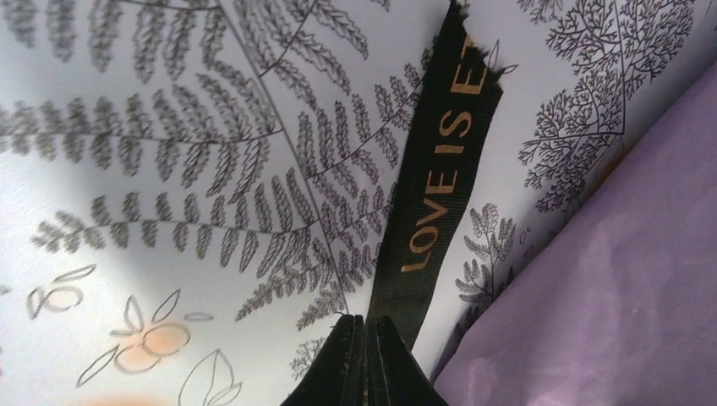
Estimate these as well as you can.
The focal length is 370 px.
Query: What distance separates the point at <432, 222> from the camera (meters)?
Result: 0.106 meters
Query: Which is the more faraway one, the point at <223, 177> or the point at <549, 283>?
Result: the point at <549, 283>
Query: What's the camera depth reading for the point at <504, 187> (meters)?
Result: 0.113 meters
Query: So which is further, the point at <150, 221> or the point at <273, 283>?
Result: the point at <273, 283>
Query: For this image, is the point at <615, 48> less than 0.05 meters away from the camera?
Result: no
